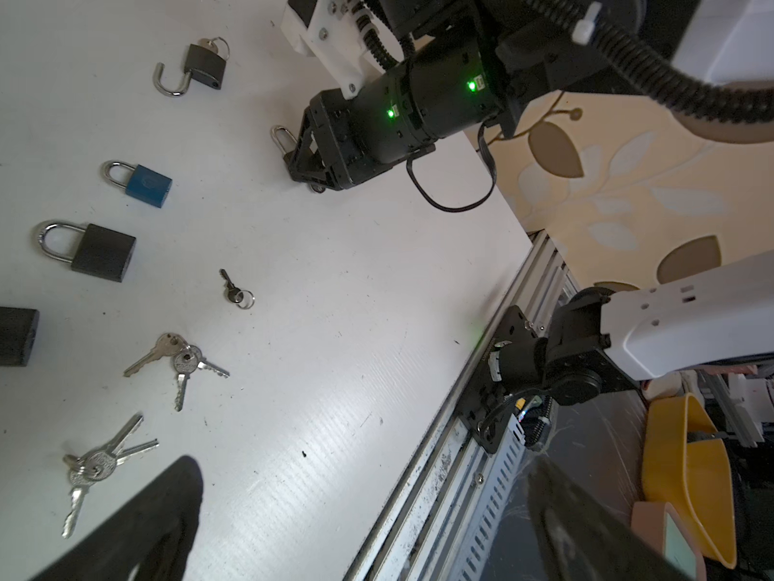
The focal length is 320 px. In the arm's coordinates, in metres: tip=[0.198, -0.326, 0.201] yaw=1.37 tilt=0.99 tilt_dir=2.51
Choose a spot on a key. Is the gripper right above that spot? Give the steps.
Key: at (171, 344)
Spot straight below the gripper: (223, 453)
Gap right in the image ≈ -0.049 m
Gap up in the image ≈ 0.069 m
Image right, in the arm's axes = (cos(yaw), sin(yaw)) = (cos(1.37), sin(1.37)) = (0.199, 0.980)
Image up, in the arm's axes = (-sin(yaw), cos(yaw)) = (-0.980, 0.199)
Move = gap right * image right + gap up * image up = -0.049 * (0.199, 0.980) + 0.069 * (-0.980, 0.199) = (-0.077, -0.034) m
New position = tip + move = (0.198, -0.326) + (-0.077, -0.034) = (0.121, -0.360) m
Length of the move = sqrt((-0.077)^2 + (-0.034)^2) = 0.084 m
Lined up (within 0.02 m)? 0.084 >= 0.02, so no
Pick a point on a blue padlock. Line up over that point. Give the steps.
Blue padlock: at (149, 186)
Spot straight below the gripper: (223, 453)
Gap right in the image ≈ -0.086 m
Gap up in the image ≈ 0.176 m
Image right, in the arm's axes = (cos(yaw), sin(yaw)) = (cos(1.37), sin(1.37)) = (0.199, 0.980)
Image up, in the arm's axes = (-sin(yaw), cos(yaw)) = (-0.980, 0.199)
Move = gap right * image right + gap up * image up = -0.086 * (0.199, 0.980) + 0.176 * (-0.980, 0.199) = (-0.190, -0.049) m
New position = tip + move = (0.198, -0.326) + (-0.190, -0.049) = (0.008, -0.375) m
Length of the move = sqrt((-0.190)^2 + (-0.049)^2) = 0.196 m
Lined up before moving (within 0.02 m)? 0.196 >= 0.02, so no
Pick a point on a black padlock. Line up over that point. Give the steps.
Black padlock: at (203, 67)
Spot straight below the gripper: (223, 453)
Gap right in the image ≈ -0.071 m
Gap up in the image ≈ 0.305 m
Image right, in the arm's axes = (cos(yaw), sin(yaw)) = (cos(1.37), sin(1.37)) = (0.199, 0.980)
Image up, in the arm's axes = (-sin(yaw), cos(yaw)) = (-0.980, 0.199)
Move = gap right * image right + gap up * image up = -0.071 * (0.199, 0.980) + 0.305 * (-0.980, 0.199) = (-0.313, -0.009) m
New position = tip + move = (0.198, -0.326) + (-0.313, -0.009) = (-0.115, -0.335) m
Length of the move = sqrt((-0.313)^2 + (-0.009)^2) = 0.313 m
Lined up before moving (within 0.02 m)? 0.313 >= 0.02, so no
